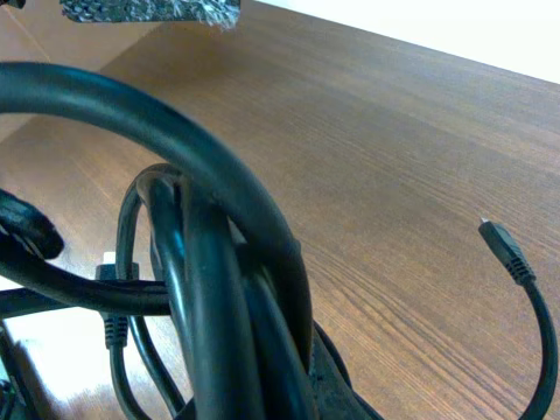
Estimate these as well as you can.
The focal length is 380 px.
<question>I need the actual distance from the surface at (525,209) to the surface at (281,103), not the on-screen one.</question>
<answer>38.9 centimetres</answer>
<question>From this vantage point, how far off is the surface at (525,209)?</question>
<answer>42.1 centimetres</answer>
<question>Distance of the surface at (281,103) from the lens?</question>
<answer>63.3 centimetres</answer>
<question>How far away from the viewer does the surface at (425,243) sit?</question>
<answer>43.0 centimetres</answer>
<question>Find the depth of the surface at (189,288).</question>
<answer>6.0 centimetres</answer>
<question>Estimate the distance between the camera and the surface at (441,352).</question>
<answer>36.5 centimetres</answer>
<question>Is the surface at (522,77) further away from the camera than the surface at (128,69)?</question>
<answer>No</answer>
